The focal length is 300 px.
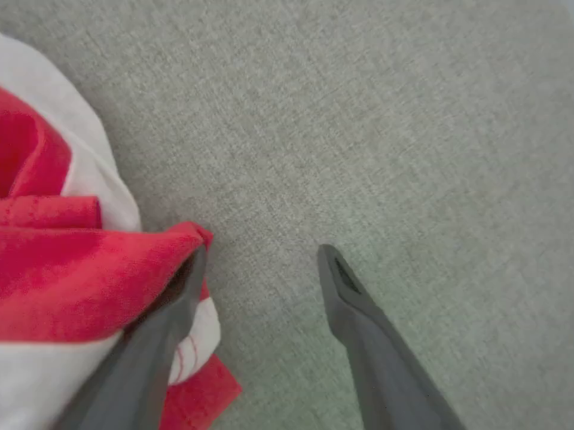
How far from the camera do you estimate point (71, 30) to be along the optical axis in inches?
4.22

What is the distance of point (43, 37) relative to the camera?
10.5 cm

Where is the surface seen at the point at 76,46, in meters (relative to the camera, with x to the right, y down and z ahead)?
(-0.079, -0.064, 0.107)

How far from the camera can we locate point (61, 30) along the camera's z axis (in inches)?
4.18

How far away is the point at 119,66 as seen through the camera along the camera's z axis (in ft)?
0.36

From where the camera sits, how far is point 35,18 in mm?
104

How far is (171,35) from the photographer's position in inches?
4.45

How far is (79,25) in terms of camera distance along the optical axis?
0.11 meters

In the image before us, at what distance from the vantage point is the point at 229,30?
0.12 meters

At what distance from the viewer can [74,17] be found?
0.11 metres
